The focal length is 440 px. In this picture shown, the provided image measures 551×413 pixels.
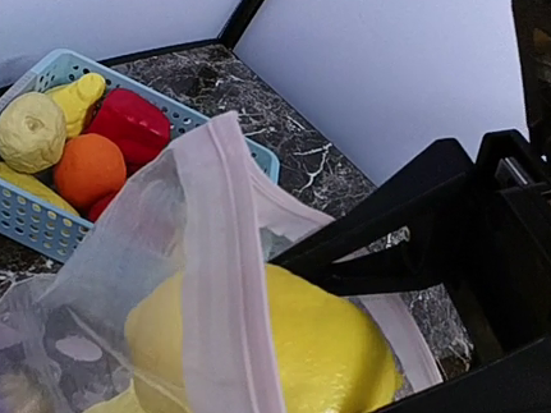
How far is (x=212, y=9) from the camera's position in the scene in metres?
0.764

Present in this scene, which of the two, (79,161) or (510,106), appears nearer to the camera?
(79,161)

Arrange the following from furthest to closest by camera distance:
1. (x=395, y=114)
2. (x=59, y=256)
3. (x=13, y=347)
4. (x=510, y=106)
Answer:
1. (x=395, y=114)
2. (x=510, y=106)
3. (x=59, y=256)
4. (x=13, y=347)

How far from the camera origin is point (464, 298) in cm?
15.9

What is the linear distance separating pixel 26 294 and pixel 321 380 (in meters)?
0.315

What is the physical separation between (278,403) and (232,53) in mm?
902

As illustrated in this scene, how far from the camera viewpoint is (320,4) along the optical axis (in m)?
0.772

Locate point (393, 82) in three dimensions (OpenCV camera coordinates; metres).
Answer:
(0.209, -0.226, 0.753)

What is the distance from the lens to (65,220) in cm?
33.0

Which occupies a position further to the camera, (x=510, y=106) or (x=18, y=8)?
(x=510, y=106)

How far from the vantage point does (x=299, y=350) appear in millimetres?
105

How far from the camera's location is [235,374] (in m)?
0.087

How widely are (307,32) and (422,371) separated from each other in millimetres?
758

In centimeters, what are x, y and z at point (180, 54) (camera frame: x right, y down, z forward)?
(-16.7, -26.3, 72.1)

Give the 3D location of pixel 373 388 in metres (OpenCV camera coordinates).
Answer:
(0.026, 0.049, 0.110)

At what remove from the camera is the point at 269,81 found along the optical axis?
2.908 feet

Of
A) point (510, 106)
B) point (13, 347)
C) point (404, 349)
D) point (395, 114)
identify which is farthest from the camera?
point (395, 114)

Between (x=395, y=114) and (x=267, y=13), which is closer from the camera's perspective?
(x=395, y=114)

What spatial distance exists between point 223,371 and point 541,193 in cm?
10.8

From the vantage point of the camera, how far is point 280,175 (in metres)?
0.650

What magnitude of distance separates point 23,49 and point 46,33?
0.036 metres

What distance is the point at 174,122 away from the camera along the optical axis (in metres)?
0.497

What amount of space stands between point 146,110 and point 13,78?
213 millimetres
